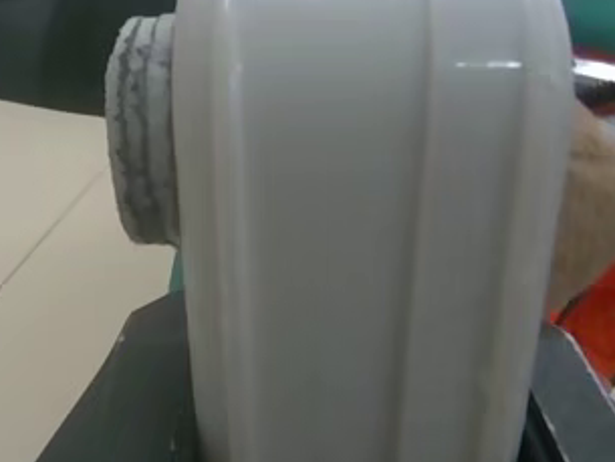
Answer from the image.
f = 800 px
I'd like the distance from the camera to the surface at (117, 81). Give it in millimeters. Digits only.
Answer: 66
Estimate how far from the lens the surface at (279, 404) is. Give it in millimeters. Digits only.
Answer: 59
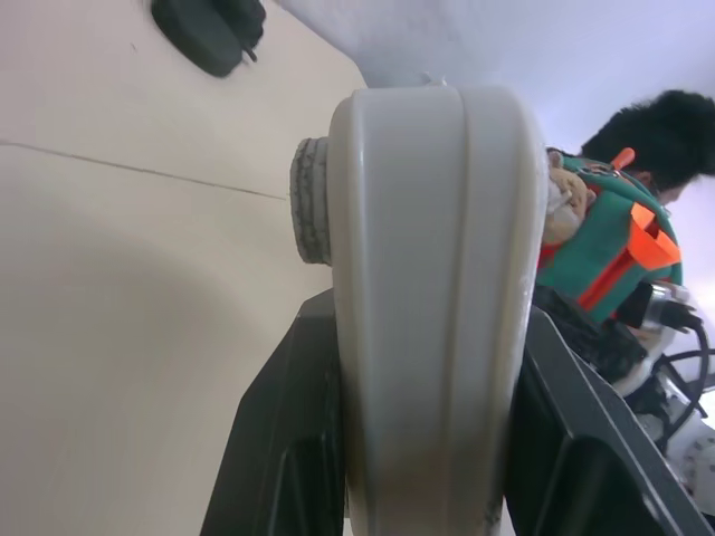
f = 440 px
I'd like the distance from the camera to the box at (430, 290). Give it in millimeters. Digits only.
Answer: 58
Estimate how far from the lens the surface at (141, 166) is. Give it in millimeters. Digits only.
Answer: 258
